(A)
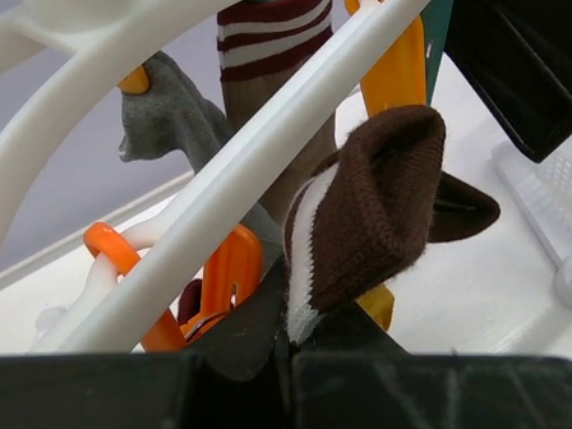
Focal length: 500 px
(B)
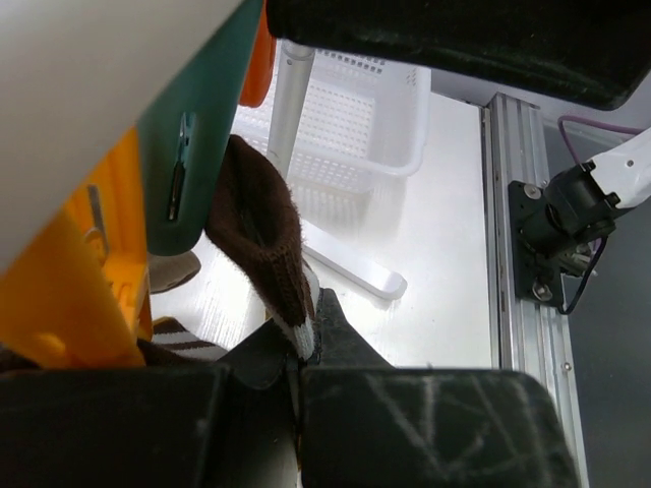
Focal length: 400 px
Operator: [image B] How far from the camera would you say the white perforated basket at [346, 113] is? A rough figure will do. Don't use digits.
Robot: Six hundred sixteen millimetres.
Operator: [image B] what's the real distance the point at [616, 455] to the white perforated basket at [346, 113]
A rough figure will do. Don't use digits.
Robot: Five hundred seventy-four millimetres.
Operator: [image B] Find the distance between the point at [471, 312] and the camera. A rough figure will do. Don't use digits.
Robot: Five hundred eleven millimetres.
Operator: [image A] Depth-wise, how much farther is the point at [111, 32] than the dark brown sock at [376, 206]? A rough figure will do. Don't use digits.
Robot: Thirty-six millimetres.
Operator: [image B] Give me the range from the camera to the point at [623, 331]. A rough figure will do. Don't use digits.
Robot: Five hundred fifty-four millimetres.
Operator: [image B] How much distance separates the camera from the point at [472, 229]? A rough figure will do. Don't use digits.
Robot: Five hundred seventy-five millimetres.
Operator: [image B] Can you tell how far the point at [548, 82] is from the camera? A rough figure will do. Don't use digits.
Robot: Eighty-six millimetres.
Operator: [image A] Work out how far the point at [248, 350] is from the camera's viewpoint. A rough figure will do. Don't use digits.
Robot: Seventy-seven millimetres.
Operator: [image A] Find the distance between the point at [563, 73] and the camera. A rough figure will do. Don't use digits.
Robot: One hundred forty-seven millimetres.
